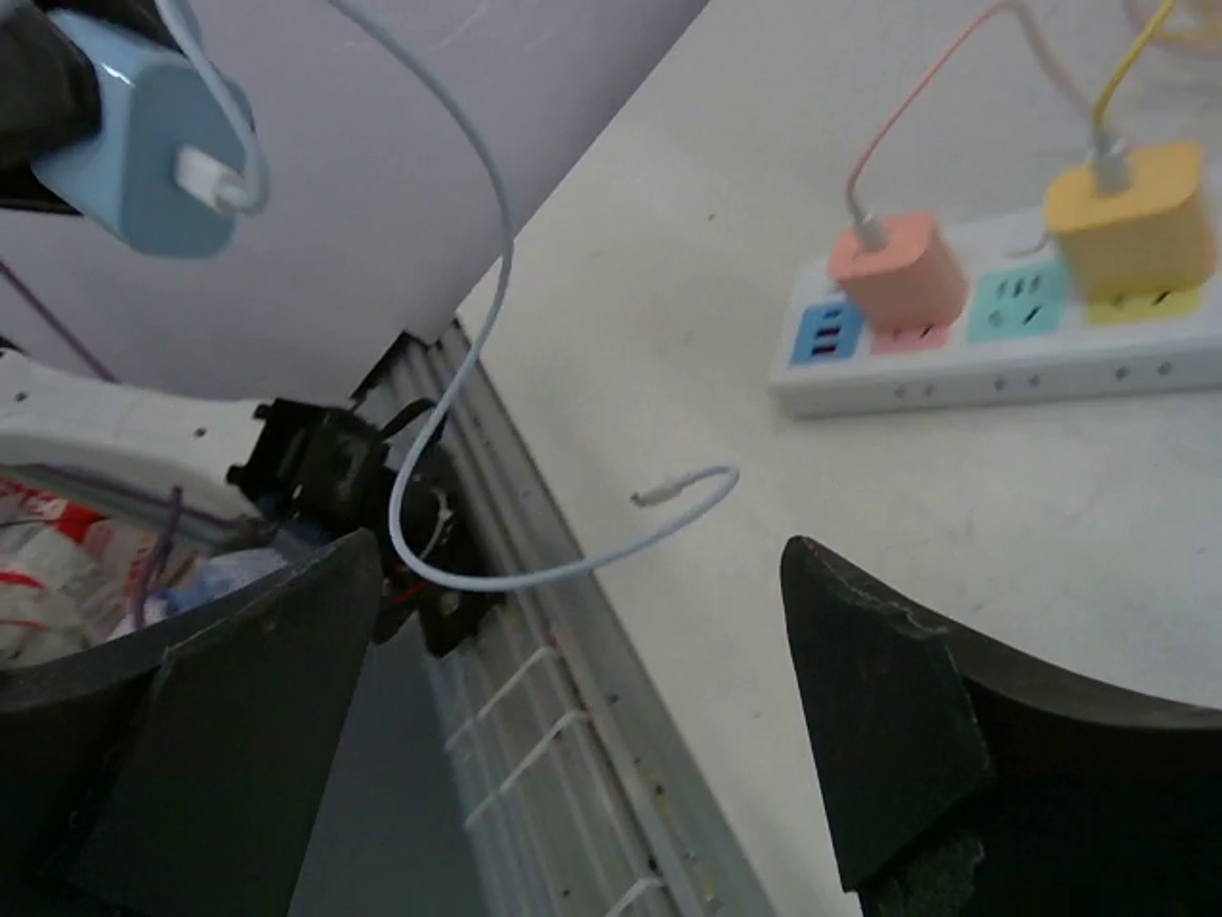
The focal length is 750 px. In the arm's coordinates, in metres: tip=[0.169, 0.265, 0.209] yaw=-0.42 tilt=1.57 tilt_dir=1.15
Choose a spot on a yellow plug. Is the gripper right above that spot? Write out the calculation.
Yellow plug: at (1127, 216)
Spot straight below the gripper: (957, 779)
Offset right in the image: about 0.123 m
Offset up in the image: about 0.129 m
Image right, in the arm's axes = (cos(yaw), sin(yaw)) = (cos(-0.42), sin(-0.42)) = (0.913, -0.408)
Image up, in the arm's axes = (-sin(yaw), cos(yaw)) = (0.408, 0.913)
Move = offset right * image right + offset up * image up = 0.123 * (0.913, -0.408) + 0.129 * (0.408, 0.913) = (0.165, 0.068) m
New position = tip + move = (0.169, 0.265) + (0.165, 0.068) = (0.334, 0.333) m
Distance to move = sqrt(0.165^2 + 0.068^2) = 0.178 m
Lined up (within 0.02 m)? 0.178 >= 0.02, so no
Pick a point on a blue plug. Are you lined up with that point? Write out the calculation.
Blue plug: at (138, 138)
Spot straight below the gripper: (957, 779)
Offset right in the image: about -0.038 m
Offset up in the image: about 0.070 m
Image right, in the arm's axes = (cos(yaw), sin(yaw)) = (cos(-0.42), sin(-0.42)) = (0.913, -0.408)
Image up, in the arm's axes = (-sin(yaw), cos(yaw)) = (0.408, 0.913)
Move = offset right * image right + offset up * image up = -0.038 * (0.913, -0.408) + 0.070 * (0.408, 0.913) = (-0.006, 0.079) m
New position = tip + move = (0.169, 0.265) + (-0.006, 0.079) = (0.163, 0.344) m
Distance to move = sqrt((-0.006)^2 + 0.079^2) = 0.079 m
Lined up (within 0.02 m)? 0.079 >= 0.02, so no
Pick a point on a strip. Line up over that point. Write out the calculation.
Strip: at (993, 354)
Spot straight below the gripper: (957, 779)
Offset right in the image: about 0.069 m
Offset up in the image: about 0.138 m
Image right, in the arm's axes = (cos(yaw), sin(yaw)) = (cos(-0.42), sin(-0.42)) = (0.913, -0.408)
Image up, in the arm's axes = (-sin(yaw), cos(yaw)) = (0.408, 0.913)
Move = offset right * image right + offset up * image up = 0.069 * (0.913, -0.408) + 0.138 * (0.408, 0.913) = (0.119, 0.098) m
New position = tip + move = (0.169, 0.265) + (0.119, 0.098) = (0.288, 0.363) m
Distance to move = sqrt(0.119^2 + 0.098^2) = 0.154 m
Lined up already (within 0.02 m)? 0.154 >= 0.02, so no
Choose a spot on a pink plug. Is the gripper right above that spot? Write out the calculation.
Pink plug: at (890, 266)
Spot straight below the gripper: (957, 779)
Offset right in the image: about 0.052 m, after correcting for the viewing angle (in raw pixels, the point is left of the landing spot)
Offset up in the image: about 0.166 m
Image right, in the arm's axes = (cos(yaw), sin(yaw)) = (cos(-0.42), sin(-0.42)) = (0.913, -0.408)
Image up, in the arm's axes = (-sin(yaw), cos(yaw)) = (0.408, 0.913)
Move = offset right * image right + offset up * image up = 0.052 * (0.913, -0.408) + 0.166 * (0.408, 0.913) = (0.115, 0.130) m
New position = tip + move = (0.169, 0.265) + (0.115, 0.130) = (0.284, 0.395) m
Distance to move = sqrt(0.115^2 + 0.130^2) = 0.174 m
Lined up (within 0.02 m)? 0.174 >= 0.02, so no
